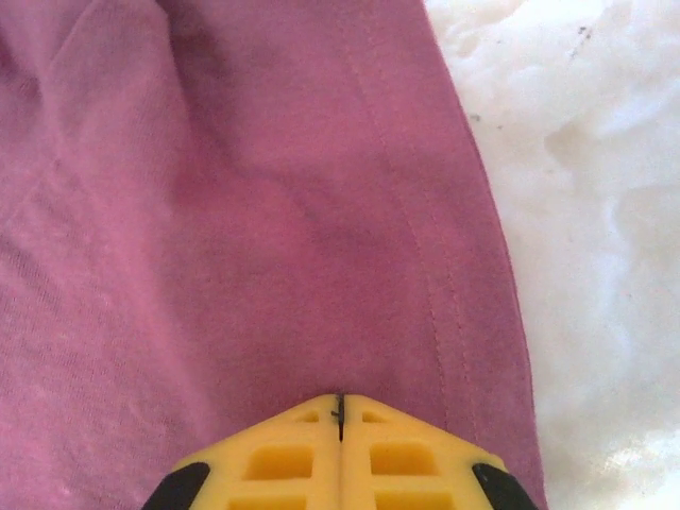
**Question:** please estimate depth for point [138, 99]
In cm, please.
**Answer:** Close to 10 centimeters.

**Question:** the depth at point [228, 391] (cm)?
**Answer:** About 10 centimeters from the camera.

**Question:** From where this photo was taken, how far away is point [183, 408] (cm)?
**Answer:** About 10 centimeters from the camera.

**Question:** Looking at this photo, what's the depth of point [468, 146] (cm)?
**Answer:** It's 11 centimeters away.

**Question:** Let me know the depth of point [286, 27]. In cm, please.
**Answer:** Point [286, 27] sits about 11 centimeters away.

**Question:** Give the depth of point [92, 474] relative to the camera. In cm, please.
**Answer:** Looks like 10 centimeters.

